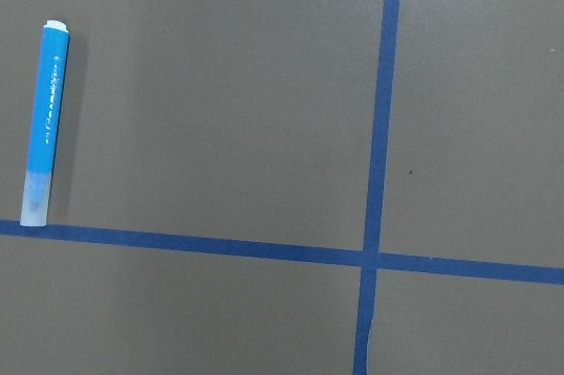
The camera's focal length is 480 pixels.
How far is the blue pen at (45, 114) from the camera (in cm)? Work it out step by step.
Actual size ≈ 13.3 cm
Edge pixels: (32, 225), (57, 21)
Size in the image = sqrt((57 - 32)^2 + (225 - 21)^2) = 206 px
Depth = focal length * actual size / size in the image = 480 * 13.3 / 206 = 31.0 cm
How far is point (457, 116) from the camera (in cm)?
30.4
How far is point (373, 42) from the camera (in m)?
0.31
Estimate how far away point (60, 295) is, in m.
0.32
